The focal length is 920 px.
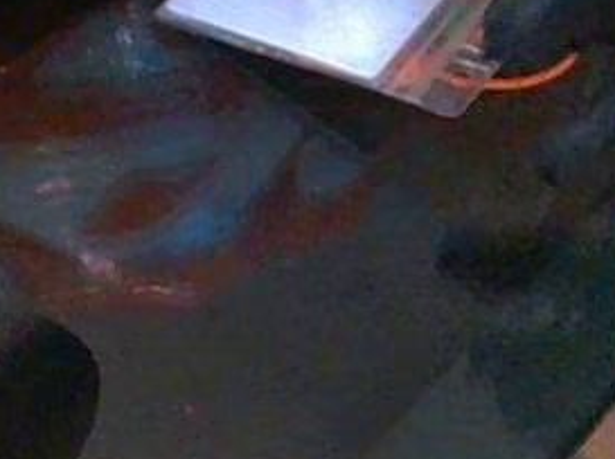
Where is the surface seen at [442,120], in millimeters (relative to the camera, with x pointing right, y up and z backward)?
(41, 33, -282)

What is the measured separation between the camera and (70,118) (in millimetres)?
299

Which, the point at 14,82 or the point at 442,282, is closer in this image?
the point at 442,282

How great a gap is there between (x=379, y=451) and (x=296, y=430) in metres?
0.022

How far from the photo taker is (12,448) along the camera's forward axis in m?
0.078

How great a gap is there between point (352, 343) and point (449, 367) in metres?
0.027

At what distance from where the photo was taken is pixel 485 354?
24.6 cm

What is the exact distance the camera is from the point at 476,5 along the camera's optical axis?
284 mm

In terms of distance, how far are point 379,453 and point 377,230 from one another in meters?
0.066

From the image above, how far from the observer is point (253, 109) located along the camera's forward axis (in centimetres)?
29.5

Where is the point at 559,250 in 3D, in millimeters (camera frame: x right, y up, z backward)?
(70, -6, -258)

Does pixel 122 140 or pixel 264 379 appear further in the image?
pixel 122 140

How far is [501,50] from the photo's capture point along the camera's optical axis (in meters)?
0.271

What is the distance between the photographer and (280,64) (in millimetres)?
303

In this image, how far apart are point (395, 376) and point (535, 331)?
4.0 cm

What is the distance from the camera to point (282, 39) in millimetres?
293

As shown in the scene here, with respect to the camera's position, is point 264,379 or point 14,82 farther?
point 14,82

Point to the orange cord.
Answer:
(550, 77)
